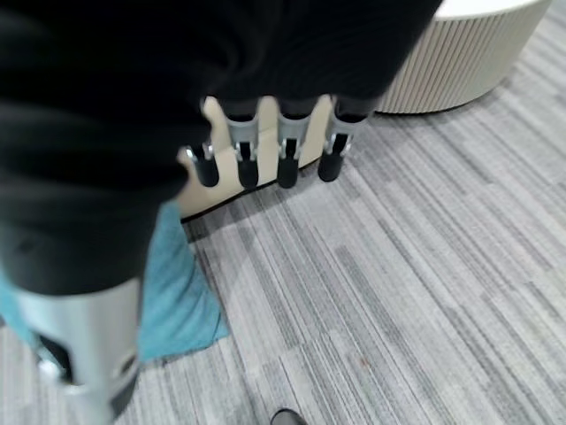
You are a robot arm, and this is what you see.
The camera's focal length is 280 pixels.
the spot at <315, 323>/the spot at <125, 266> closer to camera:
The spot at <125, 266>.
nearer the camera, the spot at <298, 74> or the spot at <546, 230>:
The spot at <298, 74>.
the spot at <435, 193>/the spot at <160, 334> farther from lens:
The spot at <435, 193>.
the spot at <138, 405> distance to camera:
516 mm.
the spot at <125, 266> / the spot at <138, 405> distance:
597 mm.
